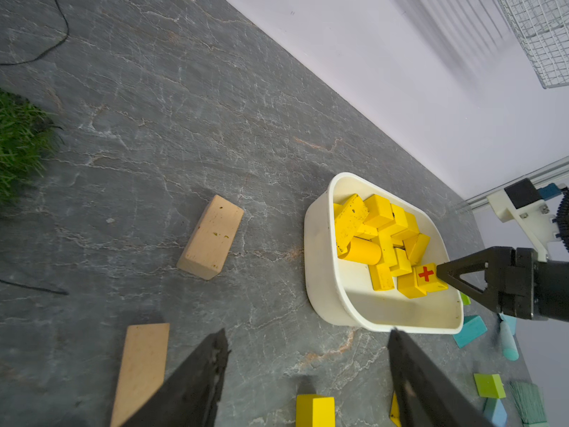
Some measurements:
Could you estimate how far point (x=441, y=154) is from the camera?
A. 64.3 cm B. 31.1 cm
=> A.
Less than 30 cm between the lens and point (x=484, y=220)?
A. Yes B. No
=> B.
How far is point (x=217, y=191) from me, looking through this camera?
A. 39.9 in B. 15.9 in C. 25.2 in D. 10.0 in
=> D.
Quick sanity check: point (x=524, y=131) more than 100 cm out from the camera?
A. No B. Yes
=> A.
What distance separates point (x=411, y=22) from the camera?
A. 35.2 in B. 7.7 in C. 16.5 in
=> C.
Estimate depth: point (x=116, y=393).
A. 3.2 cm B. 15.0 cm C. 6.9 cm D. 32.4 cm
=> B.
